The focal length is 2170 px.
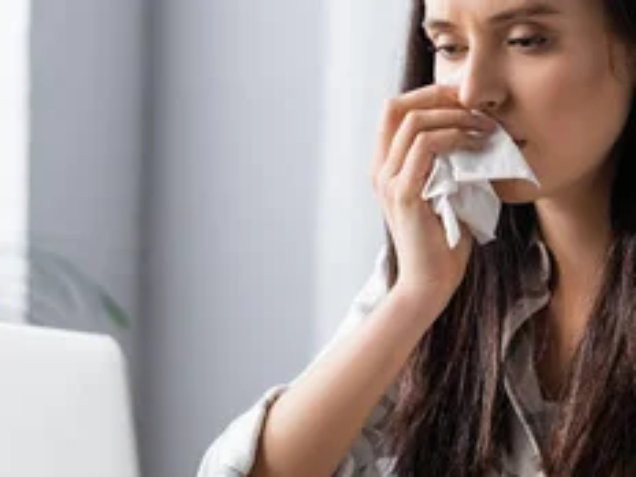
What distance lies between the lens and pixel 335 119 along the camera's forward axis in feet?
12.1

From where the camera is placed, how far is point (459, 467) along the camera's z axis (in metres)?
1.79

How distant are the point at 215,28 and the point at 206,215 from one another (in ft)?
1.07

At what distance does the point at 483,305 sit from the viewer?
1825 mm

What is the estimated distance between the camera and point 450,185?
1714mm

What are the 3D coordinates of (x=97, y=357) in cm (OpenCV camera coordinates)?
(-12, 7, 120)

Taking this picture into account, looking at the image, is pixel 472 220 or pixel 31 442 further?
pixel 472 220

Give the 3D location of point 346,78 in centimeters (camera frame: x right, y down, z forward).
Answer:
(5, -27, 366)

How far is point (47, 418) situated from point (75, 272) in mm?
2473

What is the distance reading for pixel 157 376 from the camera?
3.88 m

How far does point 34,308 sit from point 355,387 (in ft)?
6.69

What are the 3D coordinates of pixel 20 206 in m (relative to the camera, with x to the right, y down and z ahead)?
(-0.50, -0.05, 3.67)

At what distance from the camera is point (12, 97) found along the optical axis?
3670mm

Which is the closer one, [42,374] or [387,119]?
[42,374]

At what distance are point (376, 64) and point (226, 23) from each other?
34cm

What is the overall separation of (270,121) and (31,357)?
2535 mm

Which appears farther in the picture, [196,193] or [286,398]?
[196,193]

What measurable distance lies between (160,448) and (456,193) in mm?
2218

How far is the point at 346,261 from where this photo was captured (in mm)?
3664

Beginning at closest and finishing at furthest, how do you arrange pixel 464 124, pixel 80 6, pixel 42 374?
pixel 42 374 < pixel 464 124 < pixel 80 6

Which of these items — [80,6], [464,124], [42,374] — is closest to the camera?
[42,374]

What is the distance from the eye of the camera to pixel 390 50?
3590 mm

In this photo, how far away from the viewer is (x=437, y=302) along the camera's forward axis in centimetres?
173
